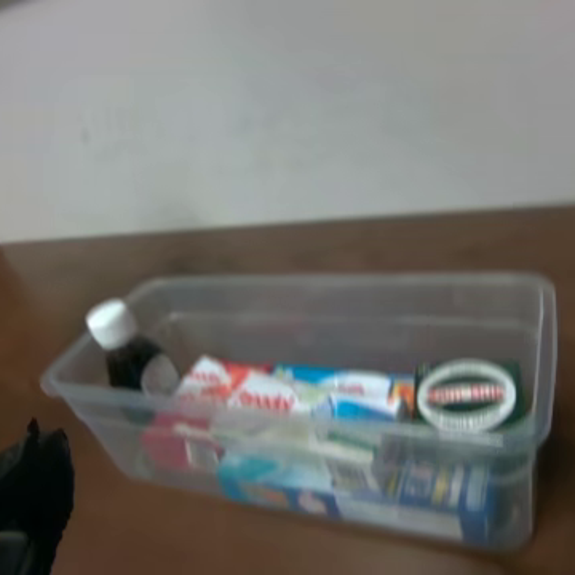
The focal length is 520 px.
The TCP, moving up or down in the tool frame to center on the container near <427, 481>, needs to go 128 millimeters down.
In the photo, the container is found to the right of the gripper.
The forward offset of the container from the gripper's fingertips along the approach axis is 125 millimeters.
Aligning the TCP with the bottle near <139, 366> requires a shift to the left.
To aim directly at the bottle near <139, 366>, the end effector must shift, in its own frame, down.
